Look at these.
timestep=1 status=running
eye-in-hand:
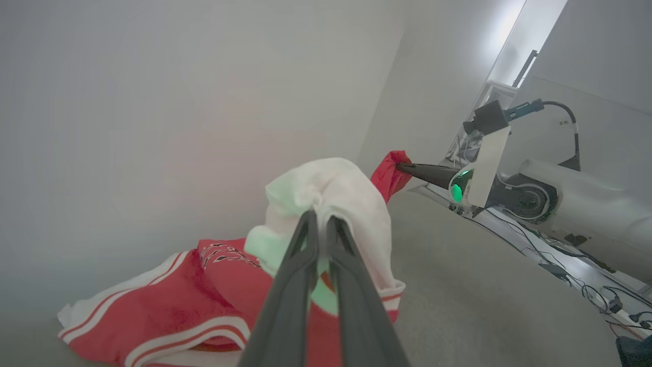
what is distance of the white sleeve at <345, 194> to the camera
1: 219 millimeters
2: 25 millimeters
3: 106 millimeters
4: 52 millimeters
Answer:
3
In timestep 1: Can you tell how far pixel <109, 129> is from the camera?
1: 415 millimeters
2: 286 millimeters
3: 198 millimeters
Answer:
2
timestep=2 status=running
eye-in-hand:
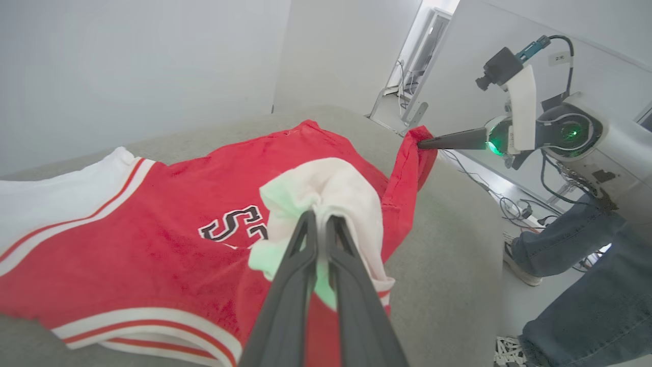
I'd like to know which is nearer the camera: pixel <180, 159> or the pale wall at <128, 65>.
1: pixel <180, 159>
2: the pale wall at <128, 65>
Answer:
1
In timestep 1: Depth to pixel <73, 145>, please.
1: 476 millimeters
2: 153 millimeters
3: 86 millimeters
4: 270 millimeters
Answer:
4
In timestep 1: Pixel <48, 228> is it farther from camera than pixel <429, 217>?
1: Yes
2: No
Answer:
2
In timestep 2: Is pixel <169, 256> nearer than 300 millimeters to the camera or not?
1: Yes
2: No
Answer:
1
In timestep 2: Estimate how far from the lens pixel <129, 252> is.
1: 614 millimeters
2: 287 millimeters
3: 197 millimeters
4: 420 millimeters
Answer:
3
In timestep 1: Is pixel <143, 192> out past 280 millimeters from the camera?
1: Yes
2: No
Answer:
1
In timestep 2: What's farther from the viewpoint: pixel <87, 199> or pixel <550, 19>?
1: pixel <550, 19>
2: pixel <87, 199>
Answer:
1
